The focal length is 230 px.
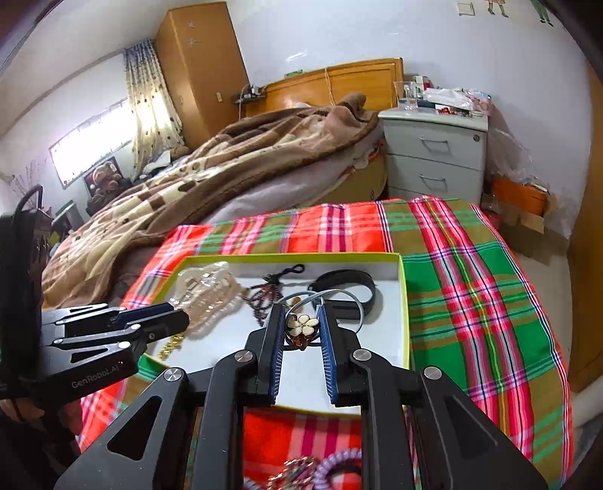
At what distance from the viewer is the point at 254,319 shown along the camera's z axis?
23.1 cm

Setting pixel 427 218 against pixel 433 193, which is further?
pixel 433 193

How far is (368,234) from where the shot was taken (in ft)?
0.947

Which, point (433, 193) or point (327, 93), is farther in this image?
point (327, 93)

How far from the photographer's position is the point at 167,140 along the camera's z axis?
2032 mm

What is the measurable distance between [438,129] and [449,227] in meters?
0.550

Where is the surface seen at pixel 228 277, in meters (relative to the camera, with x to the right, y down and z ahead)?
(-0.084, 0.029, 0.264)

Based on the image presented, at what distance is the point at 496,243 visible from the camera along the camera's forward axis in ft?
0.714

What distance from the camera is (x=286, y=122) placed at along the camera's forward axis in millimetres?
1022

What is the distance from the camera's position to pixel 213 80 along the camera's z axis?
1489 millimetres

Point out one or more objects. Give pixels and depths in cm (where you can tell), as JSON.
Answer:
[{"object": "gold chain", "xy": [170, 345]}, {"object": "cream flower charm", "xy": [302, 326], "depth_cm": 11.5}]

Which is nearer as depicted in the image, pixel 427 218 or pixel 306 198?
pixel 427 218

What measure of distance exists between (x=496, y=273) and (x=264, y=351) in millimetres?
256

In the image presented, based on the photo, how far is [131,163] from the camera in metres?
1.790

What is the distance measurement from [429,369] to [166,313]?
0.171 meters

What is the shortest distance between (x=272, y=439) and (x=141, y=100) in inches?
110.65

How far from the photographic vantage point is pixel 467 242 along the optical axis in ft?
0.780

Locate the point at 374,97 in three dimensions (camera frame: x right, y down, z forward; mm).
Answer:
(395, -818, 978)
